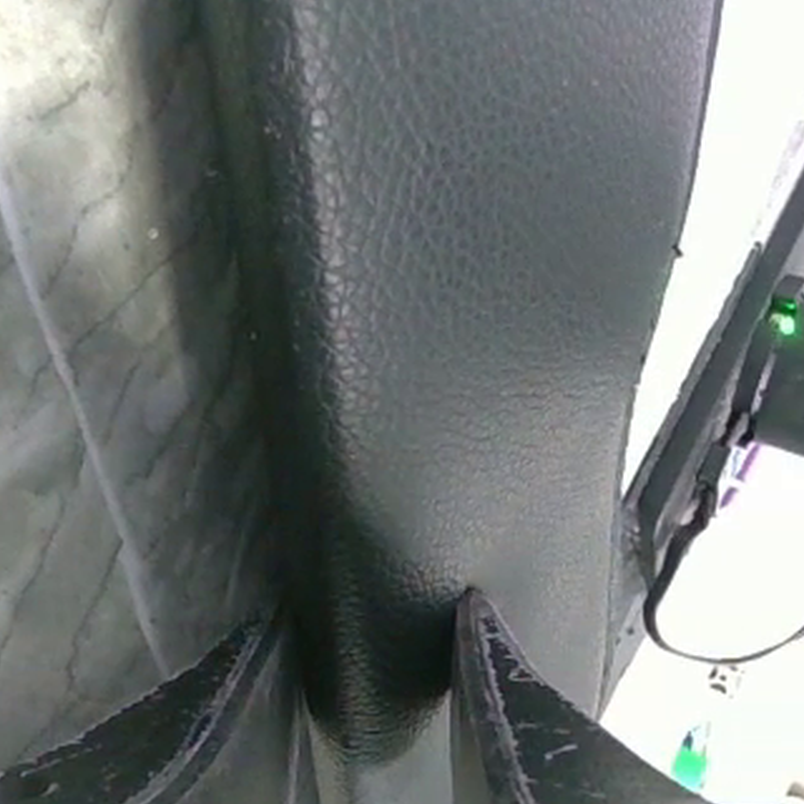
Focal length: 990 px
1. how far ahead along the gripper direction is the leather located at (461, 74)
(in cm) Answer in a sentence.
In the pointing direction, the distance still to close between the jaws and the leather located at (461, 74) is 2.3 cm.
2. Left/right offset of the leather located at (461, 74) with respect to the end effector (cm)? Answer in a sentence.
The left/right gap between the gripper fingers and the leather located at (461, 74) measures 1.1 cm right.
